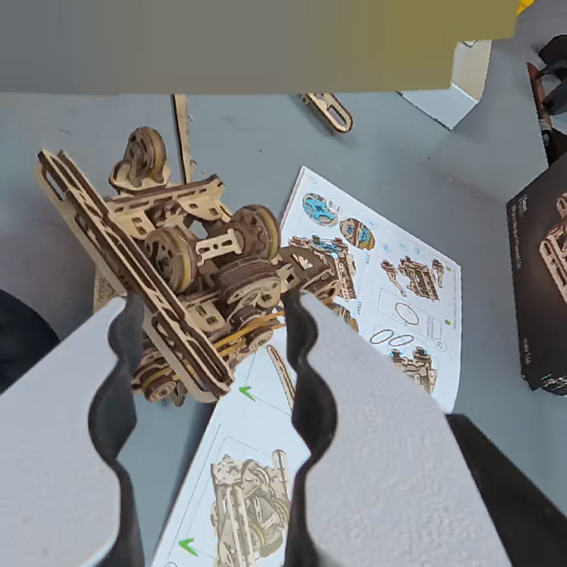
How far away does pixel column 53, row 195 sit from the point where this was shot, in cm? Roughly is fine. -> 23
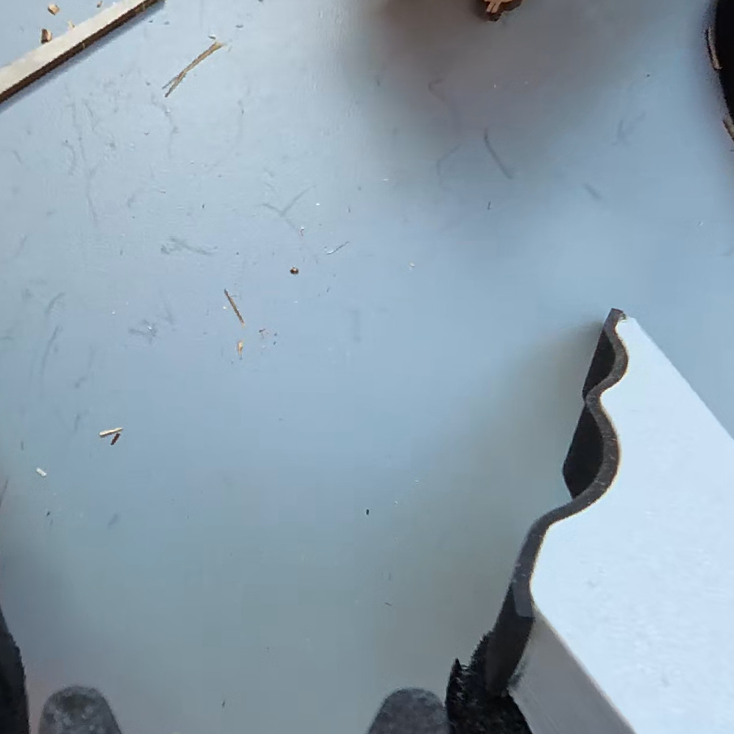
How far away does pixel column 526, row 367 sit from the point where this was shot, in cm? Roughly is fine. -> 15
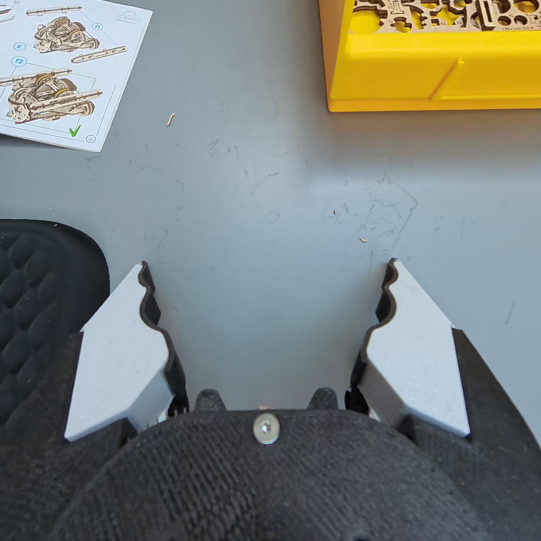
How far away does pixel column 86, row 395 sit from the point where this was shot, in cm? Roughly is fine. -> 6
